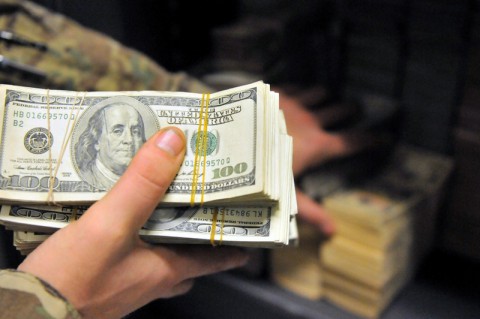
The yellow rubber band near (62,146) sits 49.4 cm from the camera.
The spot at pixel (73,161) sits 49.4 cm from the camera.
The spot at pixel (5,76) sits 61.7 cm from the camera.
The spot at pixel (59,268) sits 43.7 cm from the camera.
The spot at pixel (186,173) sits 48.1 cm from the camera.
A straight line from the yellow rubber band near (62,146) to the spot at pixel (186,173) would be 7.7 cm long.
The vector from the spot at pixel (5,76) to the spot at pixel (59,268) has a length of 23.0 cm.
